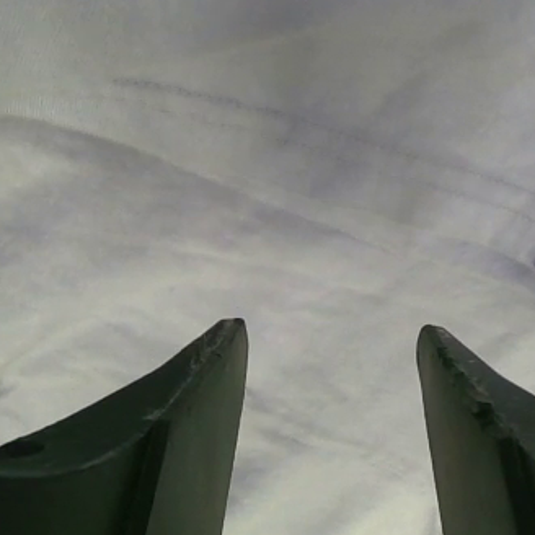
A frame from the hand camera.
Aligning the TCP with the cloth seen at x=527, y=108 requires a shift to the right.
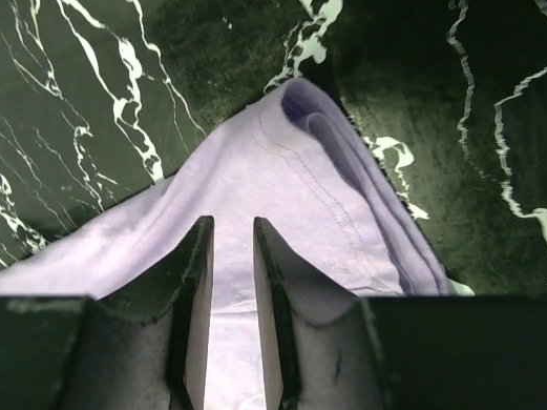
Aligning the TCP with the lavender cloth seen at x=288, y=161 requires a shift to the right.
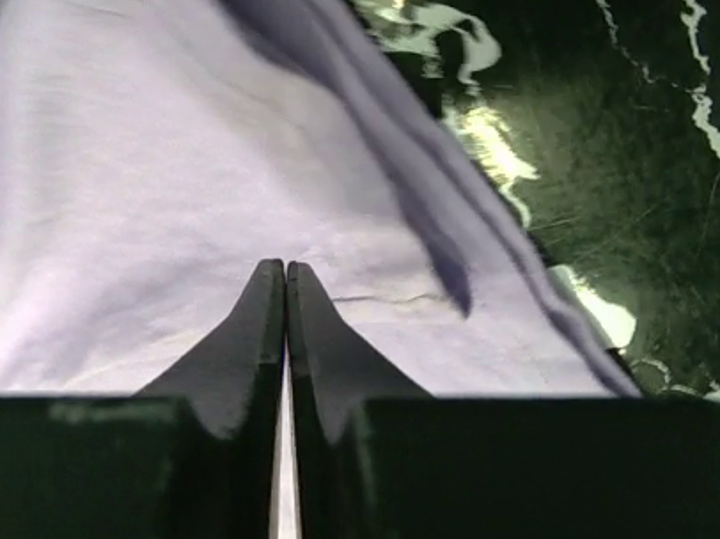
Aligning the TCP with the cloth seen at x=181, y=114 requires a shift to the left.
